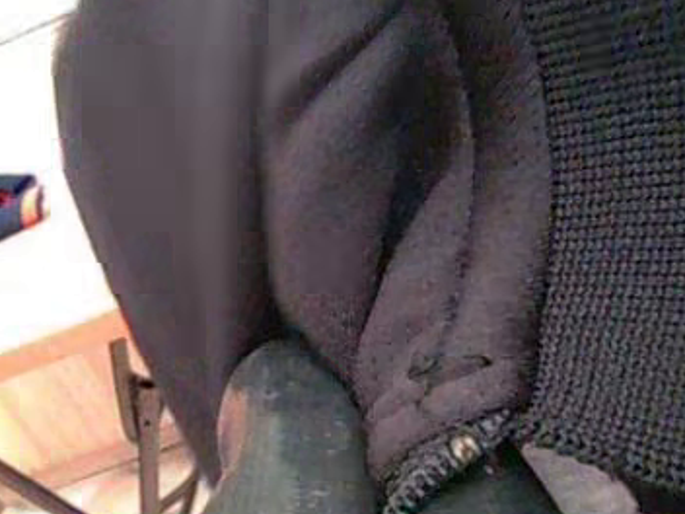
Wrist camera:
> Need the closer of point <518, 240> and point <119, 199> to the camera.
point <518, 240>
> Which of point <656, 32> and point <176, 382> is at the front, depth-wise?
point <656, 32>
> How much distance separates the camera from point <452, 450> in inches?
2.5
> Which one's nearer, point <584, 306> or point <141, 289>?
point <584, 306>
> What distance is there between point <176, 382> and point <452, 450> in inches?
2.9
